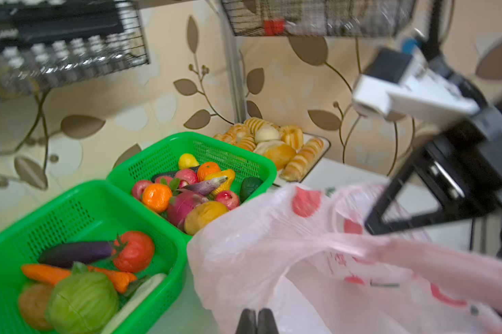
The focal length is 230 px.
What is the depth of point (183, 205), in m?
0.456
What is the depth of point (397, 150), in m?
0.615
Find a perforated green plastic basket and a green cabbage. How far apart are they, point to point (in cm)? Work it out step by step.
Perforated green plastic basket: at (93, 212), depth ≈ 54.4 cm
Green cabbage: at (84, 301), depth ≈ 33.1 cm
Difference across the image ≈ 17.6 cm
Depth difference = 54.4 − 33.1 = 21.3 cm
Total distance = √(difference across the image² + depth difference²) = √(17.6² + 21.3²) = 27.6 cm
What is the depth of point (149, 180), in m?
0.637
